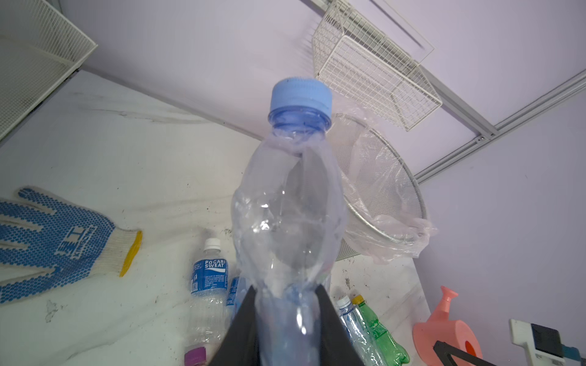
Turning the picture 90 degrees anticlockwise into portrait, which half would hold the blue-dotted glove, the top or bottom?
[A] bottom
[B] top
[A] bottom
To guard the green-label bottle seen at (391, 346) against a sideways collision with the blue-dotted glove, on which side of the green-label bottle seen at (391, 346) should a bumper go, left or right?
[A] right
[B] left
[B] left
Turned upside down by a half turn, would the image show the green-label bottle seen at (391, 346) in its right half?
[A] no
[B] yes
[A] no
